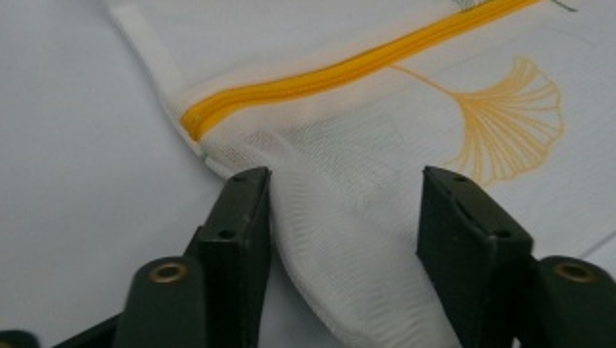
* **the surface at 103,165 / the surface at 60,130 distance:** 2.0 cm
* **the surface at 41,105 vs the surface at 126,167 nearer:** The surface at 126,167
* **dist the surface at 66,107 to the surface at 107,84:** 1.7 cm
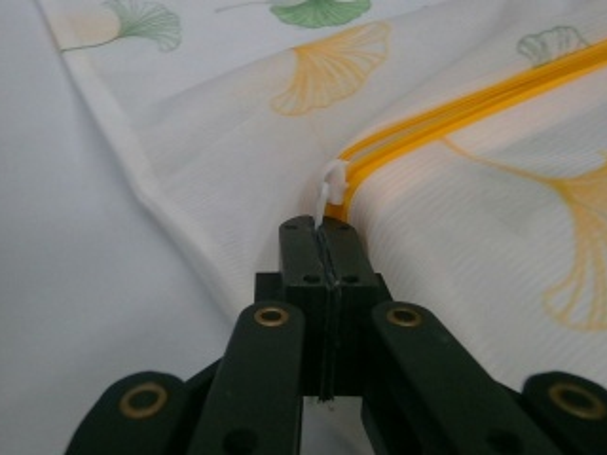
* **the surface at 566,342 / the surface at 12,342 distance:** 14.2 cm
* **the surface at 50,118 vs the surface at 12,342 nearer:** The surface at 12,342
* **dist the surface at 95,181 to the surface at 54,397:** 7.3 cm
